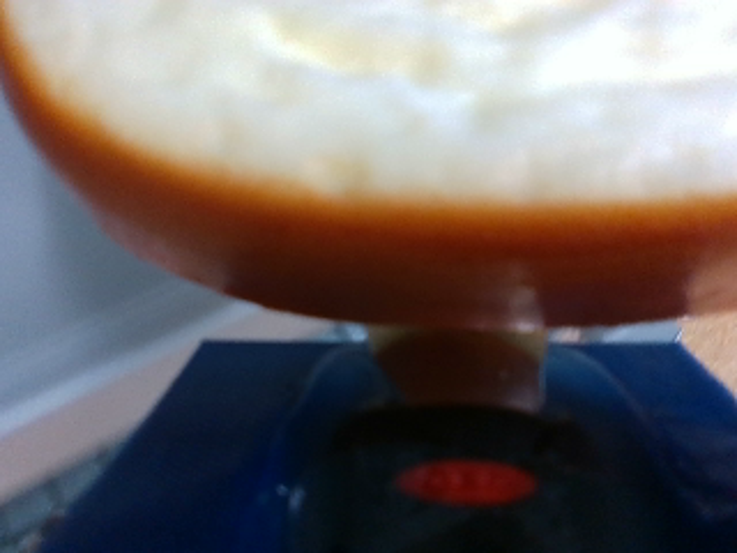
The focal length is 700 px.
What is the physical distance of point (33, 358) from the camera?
12.8 centimetres

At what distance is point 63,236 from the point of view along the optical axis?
13.5 cm

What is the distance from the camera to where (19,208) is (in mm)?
135

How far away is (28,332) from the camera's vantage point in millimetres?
129

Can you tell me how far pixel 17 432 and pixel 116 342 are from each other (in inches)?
0.92

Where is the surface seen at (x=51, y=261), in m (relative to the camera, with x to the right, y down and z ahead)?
(-0.062, -0.003, 0.133)

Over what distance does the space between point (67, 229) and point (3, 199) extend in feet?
0.04

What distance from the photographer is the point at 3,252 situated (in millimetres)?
132

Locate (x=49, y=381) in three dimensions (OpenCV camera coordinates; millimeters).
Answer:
(-60, 19, 129)

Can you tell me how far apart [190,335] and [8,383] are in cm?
3.2

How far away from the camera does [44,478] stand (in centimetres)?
14.3

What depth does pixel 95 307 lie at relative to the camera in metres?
0.13

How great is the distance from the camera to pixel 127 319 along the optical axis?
13.3 cm

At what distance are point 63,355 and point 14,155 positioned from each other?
0.04 meters

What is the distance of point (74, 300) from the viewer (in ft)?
0.43

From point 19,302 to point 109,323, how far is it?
1.6 centimetres

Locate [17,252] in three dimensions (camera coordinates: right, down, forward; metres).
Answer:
(-0.068, -0.004, 0.133)
